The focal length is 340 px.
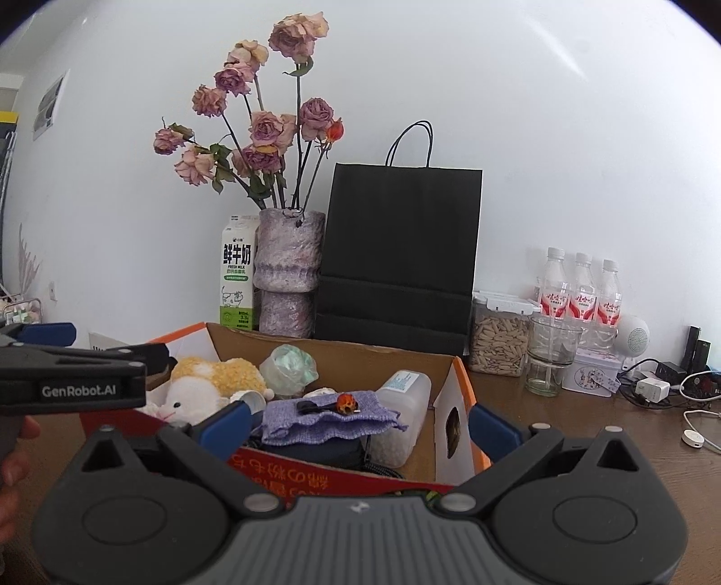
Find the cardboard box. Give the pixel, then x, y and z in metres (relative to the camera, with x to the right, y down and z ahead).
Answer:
[361,356], at (-0.001, 0.036, 0.387)

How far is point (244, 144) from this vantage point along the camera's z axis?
0.661m

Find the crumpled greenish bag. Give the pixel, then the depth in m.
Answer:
[289, 365], 0.356 m

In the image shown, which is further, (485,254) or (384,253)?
(485,254)

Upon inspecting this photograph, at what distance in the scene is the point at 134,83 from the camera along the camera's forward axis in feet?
2.309

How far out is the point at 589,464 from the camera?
0.202ft

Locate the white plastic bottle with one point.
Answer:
(403, 405)

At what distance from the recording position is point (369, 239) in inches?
21.14

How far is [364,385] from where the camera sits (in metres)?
0.396

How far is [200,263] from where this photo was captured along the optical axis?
0.756 metres

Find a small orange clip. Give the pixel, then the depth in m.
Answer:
(346,402), 0.229 m

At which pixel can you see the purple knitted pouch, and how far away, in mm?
(329,419), 209 mm

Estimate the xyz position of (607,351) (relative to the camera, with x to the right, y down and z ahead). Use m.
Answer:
(0.442, 0.048, 0.483)

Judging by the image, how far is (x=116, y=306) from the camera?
2.899 ft

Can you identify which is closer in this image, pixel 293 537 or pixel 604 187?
pixel 293 537

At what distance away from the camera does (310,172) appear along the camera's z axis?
61.1 cm

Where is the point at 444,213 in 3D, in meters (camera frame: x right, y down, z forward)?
(0.128, -0.173, 0.492)

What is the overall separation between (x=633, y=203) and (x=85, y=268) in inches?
63.93

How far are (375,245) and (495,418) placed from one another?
17.98 inches

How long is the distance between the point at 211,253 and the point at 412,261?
19.73 inches

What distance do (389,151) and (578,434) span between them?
1.777 ft

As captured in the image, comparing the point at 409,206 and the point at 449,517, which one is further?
the point at 409,206
